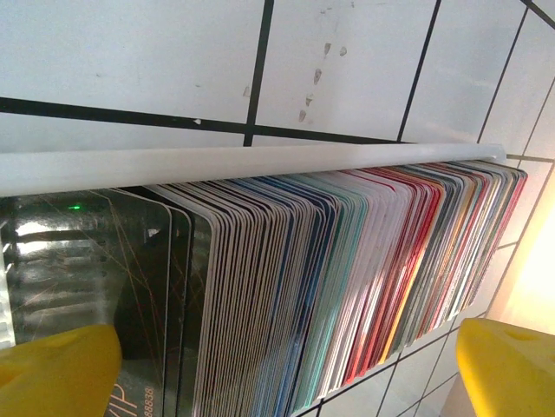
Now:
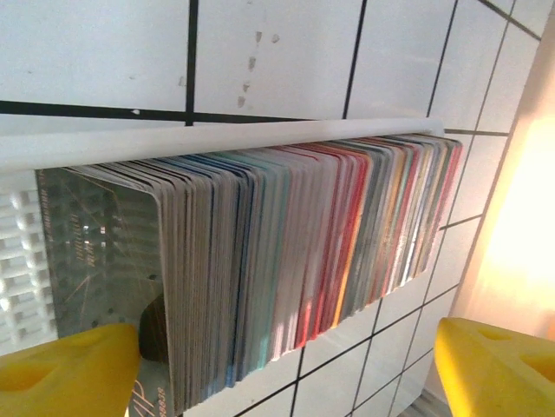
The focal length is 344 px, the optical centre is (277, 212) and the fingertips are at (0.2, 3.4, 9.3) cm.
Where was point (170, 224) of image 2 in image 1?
[244, 255]
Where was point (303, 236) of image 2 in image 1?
[368, 269]
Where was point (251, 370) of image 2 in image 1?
[297, 408]
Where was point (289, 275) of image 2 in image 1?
[348, 310]
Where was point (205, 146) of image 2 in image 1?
[281, 168]
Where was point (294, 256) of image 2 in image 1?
[356, 290]
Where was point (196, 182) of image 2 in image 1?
[276, 211]
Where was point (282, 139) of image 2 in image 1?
[356, 163]
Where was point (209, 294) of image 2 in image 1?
[270, 331]
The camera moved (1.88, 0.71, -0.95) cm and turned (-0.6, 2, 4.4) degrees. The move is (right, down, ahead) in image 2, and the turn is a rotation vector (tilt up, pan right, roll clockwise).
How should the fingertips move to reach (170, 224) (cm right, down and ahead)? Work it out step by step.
In image 1: (244, 255)
Lens distortion: small
Without the rotation = (244, 255) rotated by (0.6, -2, -4.4) degrees = (235, 254)
Shift in x = 235 - 170 = 65 px
Pixels from centre = 235 - 277 = -42 px
Depth = (focal length * move right - pixels from centre * move ahead) / shift = (344 * 1.88 - (-42) * (-0.95)) / 65 = (646.72 - 39.9) / 65 = 606.82 / 65 = 9.3 cm
Right of the camera = (x - centre x) * depth / focal length = (170 - 277) * 9.3 / 344 = -2.9 cm
Down from the camera = (y - centre y) * depth / focal length = (224 - 212) * 9.3 / 344 = 0.3 cm
From the fingertips = (right, down, depth) - fingertips = (-2.9, 0.3, 9.3) - (0.2, 3.4, 9.3) = (-3.1, -3.1, 0.0) cm
Between the fingers? no
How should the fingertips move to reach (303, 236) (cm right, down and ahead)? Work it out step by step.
In image 1: (368, 269)
Lens distortion: small
Without the rotation = (368, 269) rotated by (0.6, -2, -4.4) degrees = (359, 258)
Shift in x = 359 - 303 = 56 px
Pixels from centre = 359 - 277 = 82 px
Depth = (focal length * move right - pixels from centre * move ahead) / shift = (344 * 1.88 - 82 * (-0.95)) / 56 = (646.72 - (-77.9)) / 56 = 724.62 / 56 = 12.9 cm
Right of the camera = (x - centre x) * depth / focal length = (303 - 277) * 12.9 / 344 = 1.0 cm
Down from the camera = (y - centre y) * depth / focal length = (236 - 212) * 12.9 / 344 = 0.9 cm
From the fingertips = (right, down, depth) - fingertips = (1.0, 0.9, 12.9) - (0.2, 3.4, 9.3) = (0.8, -2.5, 3.6) cm
Between the fingers? no
